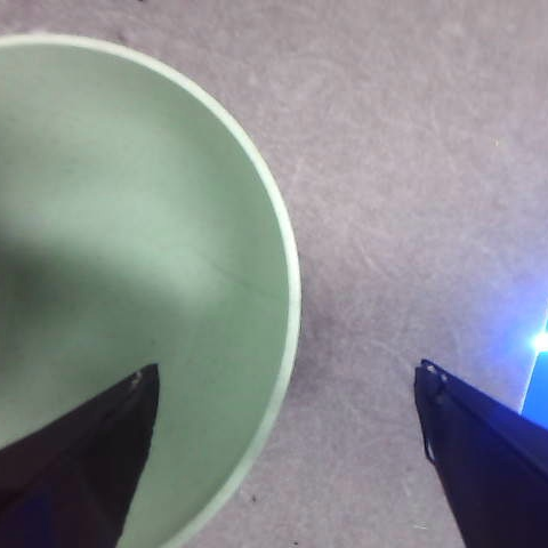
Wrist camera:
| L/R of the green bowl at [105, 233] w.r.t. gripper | left |
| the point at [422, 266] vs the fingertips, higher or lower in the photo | higher |
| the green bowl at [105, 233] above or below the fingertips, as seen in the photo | above |
